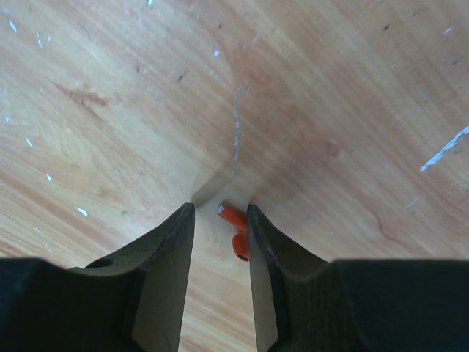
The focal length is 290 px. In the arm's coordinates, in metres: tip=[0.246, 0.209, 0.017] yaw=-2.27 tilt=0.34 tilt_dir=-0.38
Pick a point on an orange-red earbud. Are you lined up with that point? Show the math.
Orange-red earbud: pixel (240, 246)
Going straight down, the gripper lands at: (220, 209)
Gap right in the picture ≈ 0.011 m
Gap up in the picture ≈ -0.021 m
Picture right, in the arm's axes = (cos(yaw), sin(yaw)) = (cos(-2.27), sin(-2.27)) = (-0.644, -0.765)
Picture up, in the arm's axes = (-sin(yaw), cos(yaw)) = (0.765, -0.644)
Move = gap right × picture right + gap up × picture up = 0.011 × (-0.644, -0.765) + (-0.021) × (0.765, -0.644) = (-0.023, 0.005) m
New position = tip + move = (0.246, 0.209) + (-0.023, 0.005) = (0.223, 0.214) m
Distance to move = √((-0.023)² + 0.005²) = 0.024 m
Lined up (within 0.02 m)? 0.024 ≥ 0.02, so no
